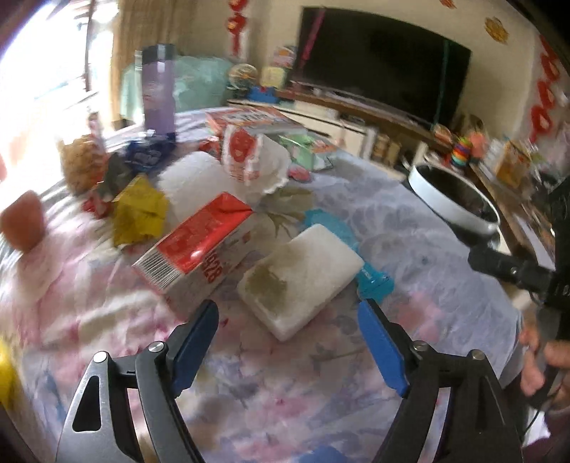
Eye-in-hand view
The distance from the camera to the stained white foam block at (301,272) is 6.3 inches.
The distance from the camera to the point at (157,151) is 10.3 inches.
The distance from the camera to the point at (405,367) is 2.4 inches.
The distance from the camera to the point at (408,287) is 7.9 inches.
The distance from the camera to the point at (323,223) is 9.3 inches.
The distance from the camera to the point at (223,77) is 54.3 inches.
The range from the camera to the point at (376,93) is 45.5 inches.
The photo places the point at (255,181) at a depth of 9.5 inches.
